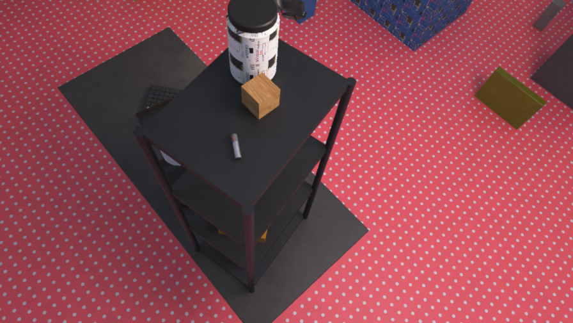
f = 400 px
Comparing the spot at pixel column 292, row 233 and the jar at column 252, row 38, the more distant object is the spot at pixel column 292, row 233.
In camera coordinates, the block at column 260, row 95 has a depth of 2.1 feet.
Of the two, the spot at pixel column 261, row 274 and the battery at column 236, row 147, the farther is the spot at pixel column 261, row 274.
Of the spot at pixel column 253, row 288 and the spot at pixel column 162, row 90, the one nearer the lens is the spot at pixel column 253, row 288.
In camera coordinates, the spot at pixel column 240, row 280 has a depth of 4.2 feet.
In camera coordinates, the spot at pixel column 214, row 259 has a depth of 4.3 feet.
